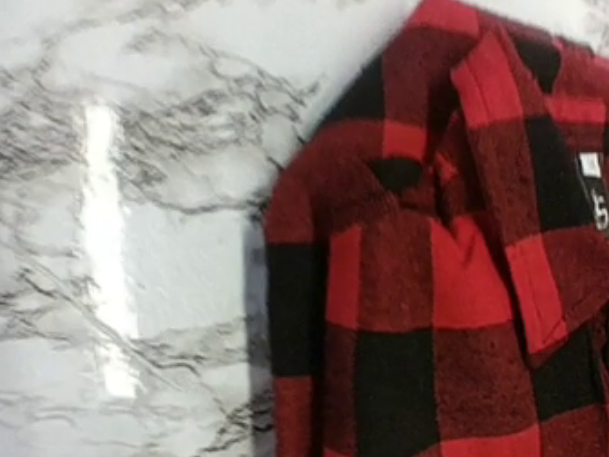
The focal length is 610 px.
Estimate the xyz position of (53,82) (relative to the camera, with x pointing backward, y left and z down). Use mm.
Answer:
(-180, 80, -46)

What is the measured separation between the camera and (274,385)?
0.18 metres

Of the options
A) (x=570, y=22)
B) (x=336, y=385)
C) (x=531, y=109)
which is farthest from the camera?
(x=570, y=22)

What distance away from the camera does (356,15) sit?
23.1 centimetres

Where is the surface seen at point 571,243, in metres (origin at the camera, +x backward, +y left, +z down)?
(-0.196, -0.091, 0.005)

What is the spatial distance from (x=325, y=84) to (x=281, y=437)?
12.4 centimetres

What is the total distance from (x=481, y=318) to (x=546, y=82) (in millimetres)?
98

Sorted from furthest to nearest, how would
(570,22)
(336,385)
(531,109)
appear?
(570,22) → (531,109) → (336,385)

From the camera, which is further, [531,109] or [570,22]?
[570,22]

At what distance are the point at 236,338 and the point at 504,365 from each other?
0.287ft

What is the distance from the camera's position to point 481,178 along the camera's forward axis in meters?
0.19

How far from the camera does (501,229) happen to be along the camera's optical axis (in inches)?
7.41

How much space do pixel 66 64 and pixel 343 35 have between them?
0.341 feet

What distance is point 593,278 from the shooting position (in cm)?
19.9

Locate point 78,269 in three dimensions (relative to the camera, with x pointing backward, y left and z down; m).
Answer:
(-0.177, 0.069, 0.012)

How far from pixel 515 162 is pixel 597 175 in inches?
2.81

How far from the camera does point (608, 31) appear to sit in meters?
0.30

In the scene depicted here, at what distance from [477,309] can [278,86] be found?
0.10 meters

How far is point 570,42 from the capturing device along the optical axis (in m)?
0.29

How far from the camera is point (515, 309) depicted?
190 mm

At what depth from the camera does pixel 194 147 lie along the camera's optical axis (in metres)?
0.20

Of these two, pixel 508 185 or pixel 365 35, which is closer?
pixel 508 185
